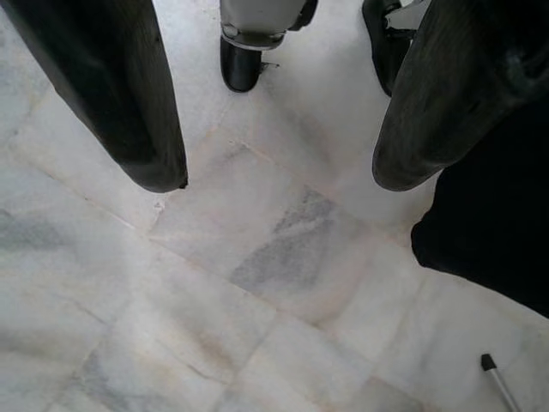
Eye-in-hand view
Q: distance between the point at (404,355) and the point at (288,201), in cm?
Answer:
Around 45.5 cm, point to point.
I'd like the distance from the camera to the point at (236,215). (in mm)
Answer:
Maybe 657 mm.
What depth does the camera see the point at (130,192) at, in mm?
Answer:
Estimated at 619 mm.
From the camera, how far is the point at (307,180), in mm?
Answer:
The camera is 667 mm from the point at (307,180).
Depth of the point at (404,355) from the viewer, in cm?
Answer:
About 78.0 cm.
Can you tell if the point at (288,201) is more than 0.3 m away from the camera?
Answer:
Yes.
